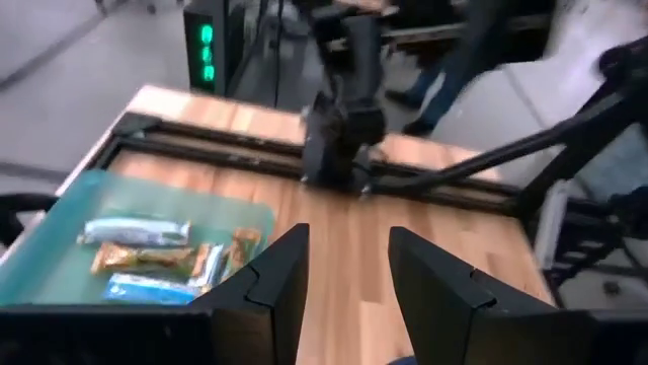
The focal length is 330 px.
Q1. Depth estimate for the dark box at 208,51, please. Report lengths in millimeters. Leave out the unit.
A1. 1704

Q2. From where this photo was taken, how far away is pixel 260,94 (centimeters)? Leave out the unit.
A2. 192.1

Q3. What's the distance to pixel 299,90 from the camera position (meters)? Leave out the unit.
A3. 2.034

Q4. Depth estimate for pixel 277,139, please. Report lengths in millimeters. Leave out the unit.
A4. 601

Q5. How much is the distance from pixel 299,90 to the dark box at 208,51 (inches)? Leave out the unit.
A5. 22.4

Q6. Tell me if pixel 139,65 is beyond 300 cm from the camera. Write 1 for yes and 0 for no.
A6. 0

